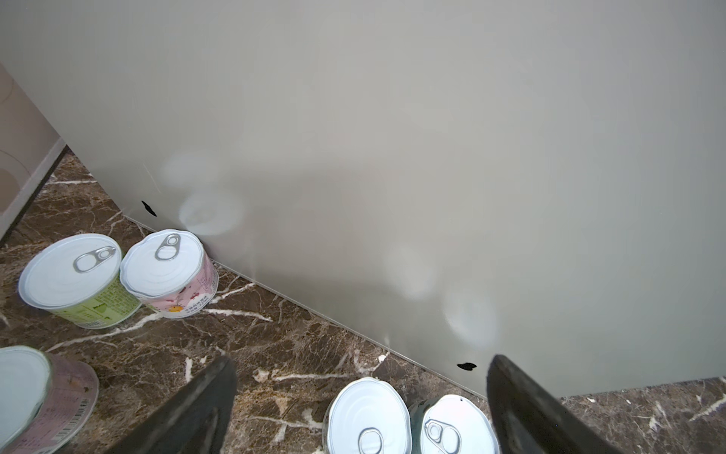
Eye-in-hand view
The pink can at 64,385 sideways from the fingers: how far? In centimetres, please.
The lateral move that lines the hand up with the pink can at 64,385 is 24.5cm left.
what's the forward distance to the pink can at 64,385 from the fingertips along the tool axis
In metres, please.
The approach-axis offset between the TCP and the pink can at 64,385 is 0.076m.
